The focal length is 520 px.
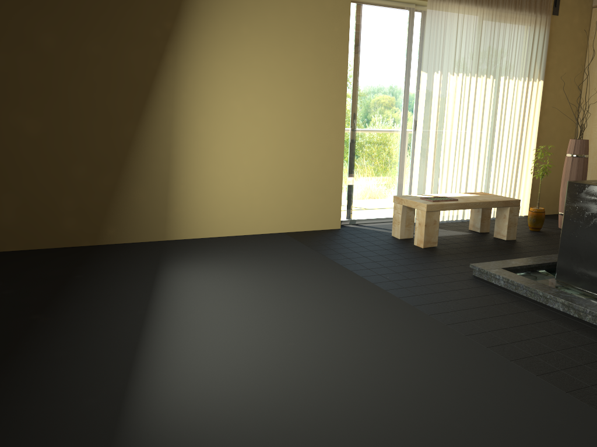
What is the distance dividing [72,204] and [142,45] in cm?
143

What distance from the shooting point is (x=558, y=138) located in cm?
635

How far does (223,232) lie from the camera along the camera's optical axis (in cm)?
483

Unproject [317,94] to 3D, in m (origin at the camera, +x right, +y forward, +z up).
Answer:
(0.18, 4.96, 1.16)

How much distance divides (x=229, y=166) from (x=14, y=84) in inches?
71.3

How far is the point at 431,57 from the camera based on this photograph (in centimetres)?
535

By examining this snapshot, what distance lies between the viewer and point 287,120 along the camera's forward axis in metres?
4.88

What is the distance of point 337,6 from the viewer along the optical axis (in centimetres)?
487

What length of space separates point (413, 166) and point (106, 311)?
3622 mm

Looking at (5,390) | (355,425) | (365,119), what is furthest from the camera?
(365,119)

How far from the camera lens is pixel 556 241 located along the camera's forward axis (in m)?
5.04

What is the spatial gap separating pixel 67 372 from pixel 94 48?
2.81 meters

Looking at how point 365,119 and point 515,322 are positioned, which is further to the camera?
point 365,119

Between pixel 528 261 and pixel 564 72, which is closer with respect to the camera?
pixel 528 261

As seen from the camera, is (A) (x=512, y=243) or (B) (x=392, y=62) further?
(B) (x=392, y=62)

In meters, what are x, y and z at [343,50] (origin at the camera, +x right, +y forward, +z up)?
(0.43, 4.98, 1.59)

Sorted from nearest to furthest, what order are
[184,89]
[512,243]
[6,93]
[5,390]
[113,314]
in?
1. [5,390]
2. [113,314]
3. [6,93]
4. [184,89]
5. [512,243]

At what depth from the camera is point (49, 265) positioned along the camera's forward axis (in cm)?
380

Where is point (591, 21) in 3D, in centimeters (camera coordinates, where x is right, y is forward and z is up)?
(351, 620, 234)

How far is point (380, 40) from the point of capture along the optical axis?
5.31 m

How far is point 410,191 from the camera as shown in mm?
5838

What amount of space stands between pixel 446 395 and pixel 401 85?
400 centimetres

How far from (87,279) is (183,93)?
181 cm
